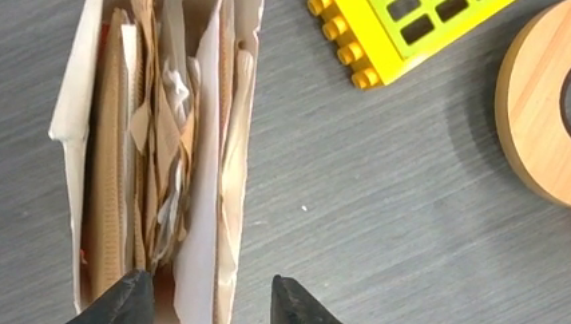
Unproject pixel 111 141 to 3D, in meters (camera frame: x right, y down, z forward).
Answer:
(-0.059, -0.007, 0.191)

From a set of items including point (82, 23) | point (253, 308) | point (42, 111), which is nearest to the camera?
point (82, 23)

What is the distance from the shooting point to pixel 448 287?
0.363m

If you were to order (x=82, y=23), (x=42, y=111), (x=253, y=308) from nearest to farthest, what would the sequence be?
(x=82, y=23) → (x=42, y=111) → (x=253, y=308)

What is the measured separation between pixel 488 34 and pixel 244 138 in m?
0.220

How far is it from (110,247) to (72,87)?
0.056 metres

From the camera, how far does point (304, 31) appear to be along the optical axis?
13.40 inches

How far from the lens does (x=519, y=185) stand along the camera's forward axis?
1.214 ft

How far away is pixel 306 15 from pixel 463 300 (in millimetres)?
196

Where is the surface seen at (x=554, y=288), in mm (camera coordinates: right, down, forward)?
(168, 80, 377)

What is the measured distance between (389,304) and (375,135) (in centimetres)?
10.3

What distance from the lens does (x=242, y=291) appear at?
337mm

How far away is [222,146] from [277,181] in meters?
0.154

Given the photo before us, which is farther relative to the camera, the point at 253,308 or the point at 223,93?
the point at 253,308

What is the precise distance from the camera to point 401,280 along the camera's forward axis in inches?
14.04

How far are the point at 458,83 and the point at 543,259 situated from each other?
12.2 cm

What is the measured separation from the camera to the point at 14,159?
0.309 m

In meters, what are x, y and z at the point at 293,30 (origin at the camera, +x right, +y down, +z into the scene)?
(0.003, -0.074, 0.339)

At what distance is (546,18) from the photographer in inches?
13.19

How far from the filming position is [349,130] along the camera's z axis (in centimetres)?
34.7

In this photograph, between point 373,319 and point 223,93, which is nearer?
point 223,93

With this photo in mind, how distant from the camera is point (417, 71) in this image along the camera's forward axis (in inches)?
13.97

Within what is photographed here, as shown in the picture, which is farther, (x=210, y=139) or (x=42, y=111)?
(x=42, y=111)
